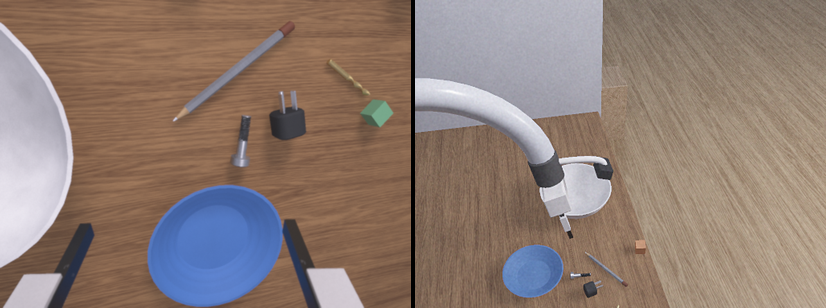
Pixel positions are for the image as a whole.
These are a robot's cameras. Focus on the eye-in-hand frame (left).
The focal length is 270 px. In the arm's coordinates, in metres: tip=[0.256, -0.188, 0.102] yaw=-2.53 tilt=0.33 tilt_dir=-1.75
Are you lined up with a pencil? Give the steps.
Pencil: at (236, 69)
Spot straight below the gripper: (165, 159)
Gap right in the picture ≈ 0.067 m
Gap up in the picture ≈ 0.079 m
Picture right, in the arm's axes = (cos(yaw), sin(yaw)) = (cos(-2.53), sin(-2.53)) = (-0.819, -0.574)
Picture up, in the arm's axes = (-sin(yaw), cos(yaw)) = (0.574, -0.819)
Move = gap right × picture right + gap up × picture up = 0.067 × (-0.819, -0.574) + 0.079 × (0.574, -0.819) = (-0.010, -0.103) m
Target = tip + move = (0.256, -0.188) + (-0.010, -0.103) = (0.246, -0.291) m
Length of the move = √((-0.010)² + (-0.103)²) = 0.103 m
Lined up (within 0.02 m)? 0.103 ≥ 0.02, so no
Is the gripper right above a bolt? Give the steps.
Bolt: at (242, 143)
Spot straight below the gripper: (165, 159)
Gap right in the picture ≈ 0.072 m
Gap up in the picture ≈ 0.012 m
Picture right, in the arm's axes = (cos(yaw), sin(yaw)) = (cos(-2.53), sin(-2.53)) = (-0.819, -0.574)
Picture up, in the arm's axes = (-sin(yaw), cos(yaw)) = (0.574, -0.819)
Move = gap right × picture right + gap up × picture up = 0.072 × (-0.819, -0.574) + 0.012 × (0.574, -0.819) = (-0.052, -0.051) m
Target = tip + move = (0.256, -0.188) + (-0.052, -0.051) = (0.204, -0.239) m
Length of the move = √((-0.052)² + (-0.051)²) = 0.073 m
Lined up (within 0.02 m)? 0.073 ≥ 0.02, so no
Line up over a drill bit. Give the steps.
Drill bit: at (347, 76)
Spot straight below the gripper: (165, 159)
Gap right in the picture ≈ 0.186 m
Gap up in the picture ≈ 0.070 m
Picture right, in the arm's axes = (cos(yaw), sin(yaw)) = (cos(-2.53), sin(-2.53)) = (-0.819, -0.574)
Picture up, in the arm's axes = (-sin(yaw), cos(yaw)) = (0.574, -0.819)
Move = gap right × picture right + gap up × picture up = 0.186 × (-0.819, -0.574) + 0.070 × (0.574, -0.819) = (-0.112, -0.164) m
Target = tip + move = (0.256, -0.188) + (-0.112, -0.164) = (0.144, -0.352) m
Length of the move = √((-0.112)² + (-0.164)²) = 0.199 m
Lined up before the move (within 0.02 m)? 0.199 ≥ 0.02, so no
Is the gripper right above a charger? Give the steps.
Charger: at (288, 119)
Spot straight below the gripper: (165, 159)
Gap right in the picture ≈ 0.109 m
Gap up in the picture ≈ 0.036 m
Picture right, in the arm's axes = (cos(yaw), sin(yaw)) = (cos(-2.53), sin(-2.53)) = (-0.819, -0.574)
Picture up, in the arm's axes = (-sin(yaw), cos(yaw)) = (0.574, -0.819)
Move = gap right × picture right + gap up × picture up = 0.109 × (-0.819, -0.574) + 0.036 × (0.574, -0.819) = (-0.069, -0.092) m
Target = tip + move = (0.256, -0.188) + (-0.069, -0.092) = (0.187, -0.280) m
Length of the move = √((-0.069)² + (-0.092)²) = 0.115 m
Lined up (within 0.02 m)? 0.115 ≥ 0.02, so no
